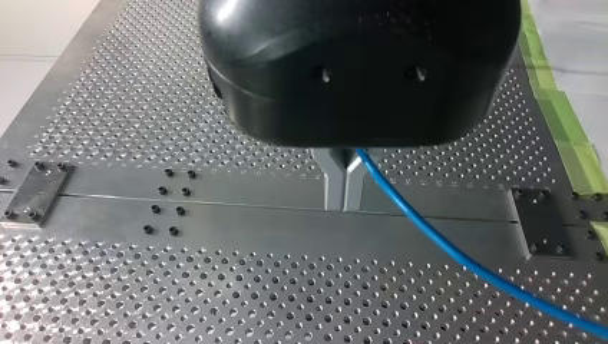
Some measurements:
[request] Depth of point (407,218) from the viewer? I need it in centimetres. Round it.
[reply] approximately 54 cm
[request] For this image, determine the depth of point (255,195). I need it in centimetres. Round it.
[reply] approximately 56 cm
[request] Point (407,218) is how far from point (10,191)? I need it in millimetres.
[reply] approximately 502 mm
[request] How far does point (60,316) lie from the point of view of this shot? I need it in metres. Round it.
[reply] approximately 0.45 m
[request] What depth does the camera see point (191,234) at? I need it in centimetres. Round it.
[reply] approximately 52 cm
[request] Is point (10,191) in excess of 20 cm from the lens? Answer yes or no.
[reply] yes
